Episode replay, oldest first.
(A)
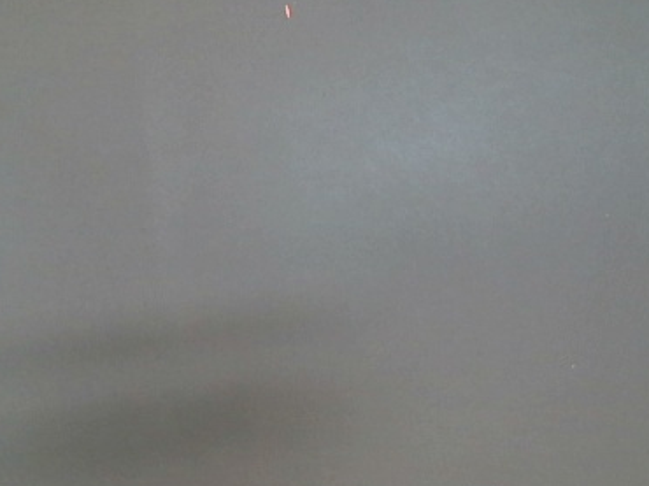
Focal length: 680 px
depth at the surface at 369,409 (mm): 616
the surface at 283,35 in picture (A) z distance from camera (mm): 607
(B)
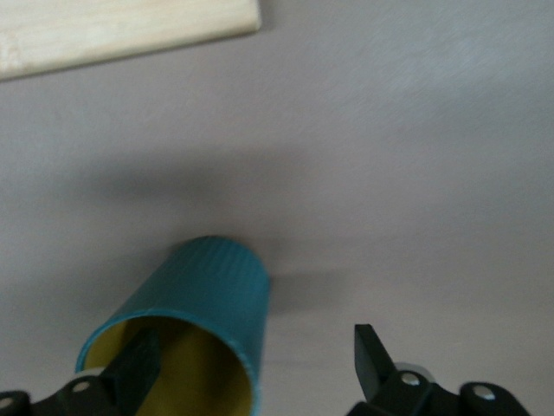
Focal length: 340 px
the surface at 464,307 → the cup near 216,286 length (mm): 169
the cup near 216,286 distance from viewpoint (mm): 163
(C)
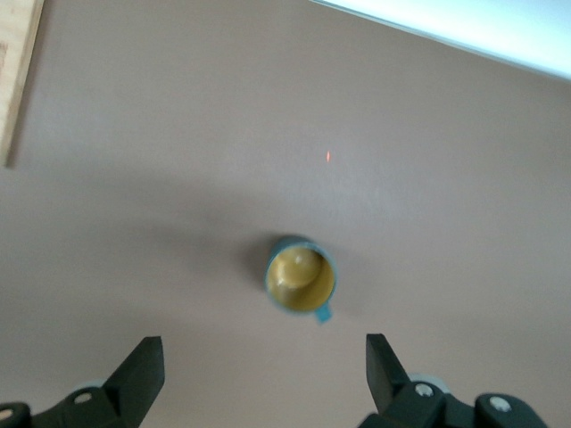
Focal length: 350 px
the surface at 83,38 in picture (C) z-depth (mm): 455
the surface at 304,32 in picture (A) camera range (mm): 607
